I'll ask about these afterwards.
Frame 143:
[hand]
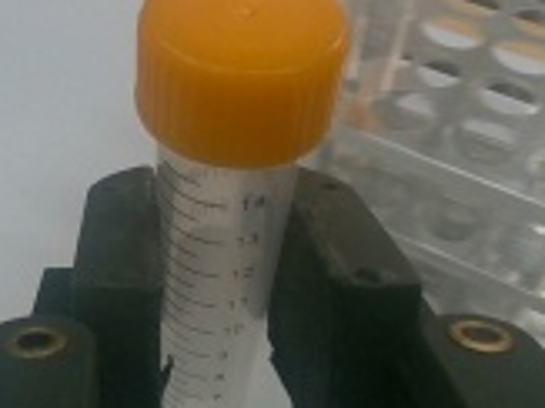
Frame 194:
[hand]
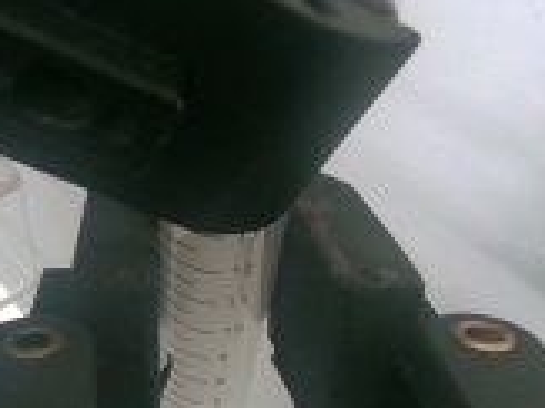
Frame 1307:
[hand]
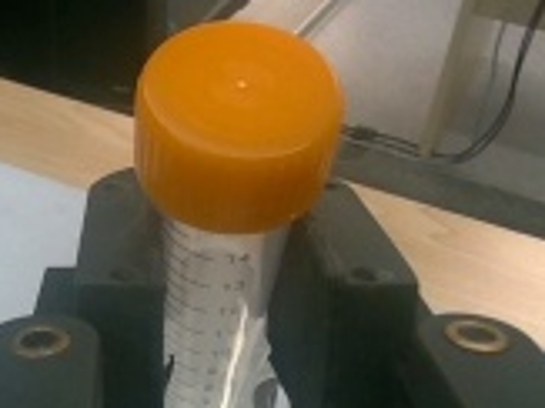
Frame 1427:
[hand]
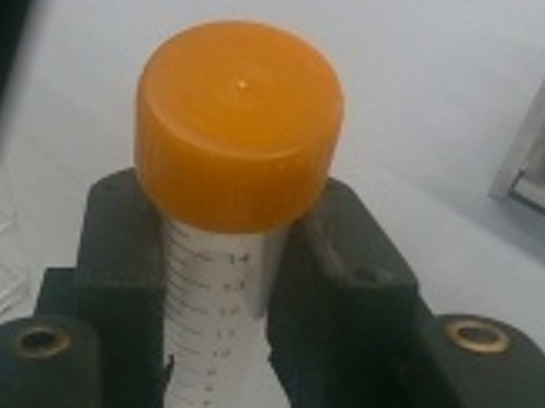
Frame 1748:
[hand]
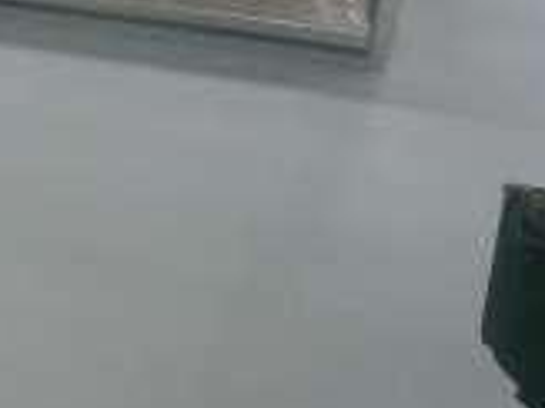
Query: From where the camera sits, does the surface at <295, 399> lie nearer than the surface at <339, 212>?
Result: yep
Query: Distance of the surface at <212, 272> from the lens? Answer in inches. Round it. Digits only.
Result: 8
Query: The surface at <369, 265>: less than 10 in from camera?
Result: yep
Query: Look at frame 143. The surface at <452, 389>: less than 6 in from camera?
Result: yep
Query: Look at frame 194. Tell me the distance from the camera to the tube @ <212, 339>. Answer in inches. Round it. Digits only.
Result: 4
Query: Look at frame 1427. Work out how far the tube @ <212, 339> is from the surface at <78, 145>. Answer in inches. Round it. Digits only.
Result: 7
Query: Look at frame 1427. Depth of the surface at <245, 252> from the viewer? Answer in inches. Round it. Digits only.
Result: 3
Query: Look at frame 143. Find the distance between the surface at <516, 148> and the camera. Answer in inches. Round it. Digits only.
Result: 8
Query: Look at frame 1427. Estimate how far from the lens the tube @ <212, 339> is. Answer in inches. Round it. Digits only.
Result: 4
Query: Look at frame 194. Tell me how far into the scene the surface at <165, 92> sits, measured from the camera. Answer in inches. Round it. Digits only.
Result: 2
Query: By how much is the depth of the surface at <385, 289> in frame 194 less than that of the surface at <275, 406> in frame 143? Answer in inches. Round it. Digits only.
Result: 6
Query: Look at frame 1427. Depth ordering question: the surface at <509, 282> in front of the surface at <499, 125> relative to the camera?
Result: yep
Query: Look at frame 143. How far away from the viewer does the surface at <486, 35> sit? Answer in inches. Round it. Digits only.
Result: 10
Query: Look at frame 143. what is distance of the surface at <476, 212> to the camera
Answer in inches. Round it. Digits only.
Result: 8
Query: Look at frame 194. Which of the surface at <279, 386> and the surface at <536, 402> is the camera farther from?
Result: surface at <279, 386>
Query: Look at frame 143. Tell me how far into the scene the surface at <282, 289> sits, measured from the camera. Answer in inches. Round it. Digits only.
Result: 4
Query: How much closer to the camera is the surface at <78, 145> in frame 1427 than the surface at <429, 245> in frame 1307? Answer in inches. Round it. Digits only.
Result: 6
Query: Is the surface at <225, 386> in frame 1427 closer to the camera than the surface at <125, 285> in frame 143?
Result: nope
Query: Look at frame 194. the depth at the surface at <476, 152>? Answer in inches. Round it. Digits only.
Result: 11
